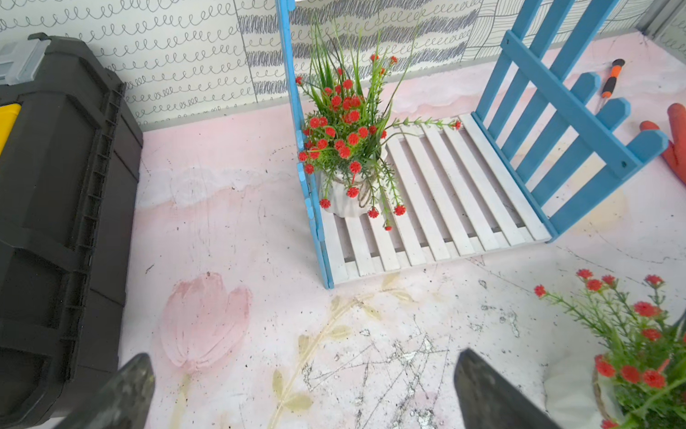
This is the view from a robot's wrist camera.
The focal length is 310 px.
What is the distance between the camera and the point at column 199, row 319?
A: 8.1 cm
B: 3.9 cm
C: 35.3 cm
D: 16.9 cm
C
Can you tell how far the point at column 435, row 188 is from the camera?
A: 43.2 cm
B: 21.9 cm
A
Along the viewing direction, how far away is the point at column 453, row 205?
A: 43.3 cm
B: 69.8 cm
A
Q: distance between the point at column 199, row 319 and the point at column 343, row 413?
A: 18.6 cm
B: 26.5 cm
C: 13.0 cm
A
